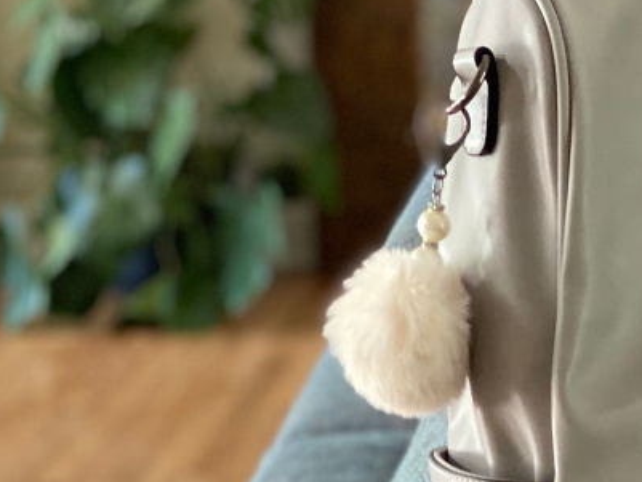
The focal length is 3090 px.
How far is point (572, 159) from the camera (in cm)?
109.6
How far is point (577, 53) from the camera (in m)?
1.097
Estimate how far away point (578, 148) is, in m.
1.095
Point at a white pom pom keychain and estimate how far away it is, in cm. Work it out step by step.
Position in the image: (415, 289)
Edge pixels: (383, 409), (487, 50)
Size in the image = sqrt((487 - 383)^2 + (409 - 50)^2) = 374 px
Real size ≈ 13.7 cm
Distance from the camera = focal length * real size / size in the image = 3090 * 13.7 / 374 = 113.2 cm
